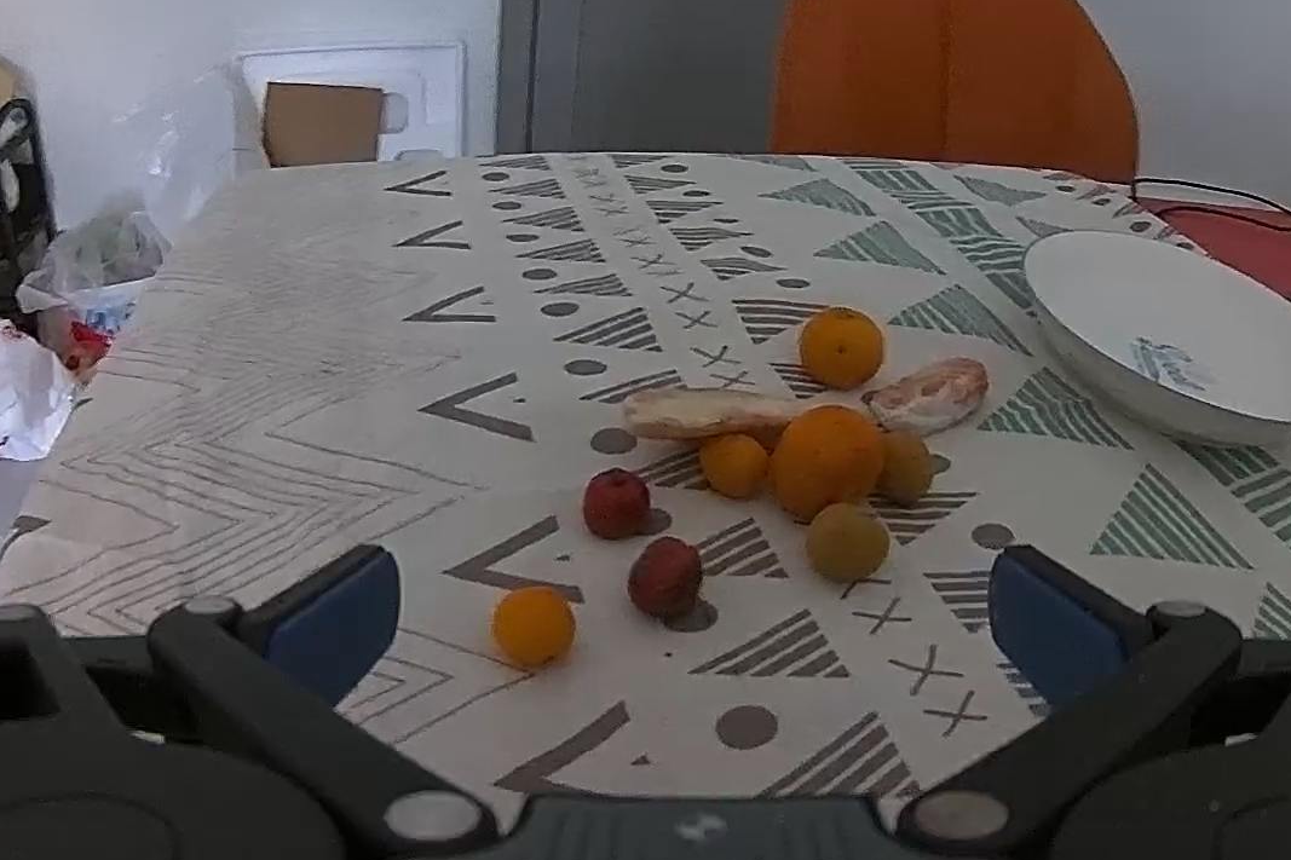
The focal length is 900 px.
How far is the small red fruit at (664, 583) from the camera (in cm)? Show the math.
Real size: about 2.6 cm
Opposite edges: (664, 537), (664, 618)
Size in pixels = 618 - 537 = 81 px
Depth = focal length * real size / size in pixels = 900 * 2.6 / 81 = 28.9 cm
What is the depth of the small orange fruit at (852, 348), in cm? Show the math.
Real size: about 3.8 cm
Opposite edges: (799, 348), (883, 348)
Size in pixels = 883 - 799 = 84 px
Depth = focal length * real size / size in pixels = 900 * 3.8 / 84 = 40.7 cm
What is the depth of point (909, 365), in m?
0.426
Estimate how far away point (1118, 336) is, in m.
0.474
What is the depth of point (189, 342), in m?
0.373
